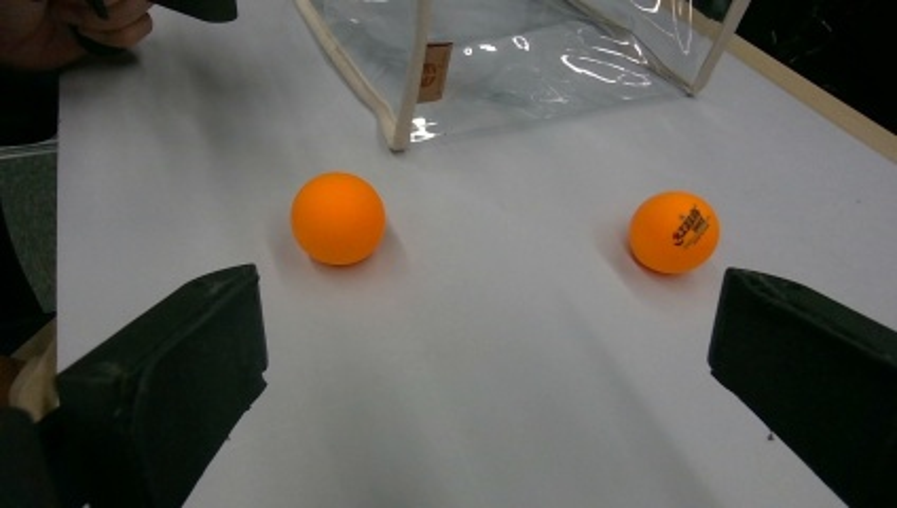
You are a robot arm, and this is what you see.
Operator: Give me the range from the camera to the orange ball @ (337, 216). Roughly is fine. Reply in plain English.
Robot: Around 0.19m.
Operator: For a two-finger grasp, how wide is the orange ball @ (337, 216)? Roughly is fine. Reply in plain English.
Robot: It's about 0.04m across.
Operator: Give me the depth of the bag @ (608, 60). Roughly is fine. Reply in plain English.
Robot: Somewhere near 0.36m.
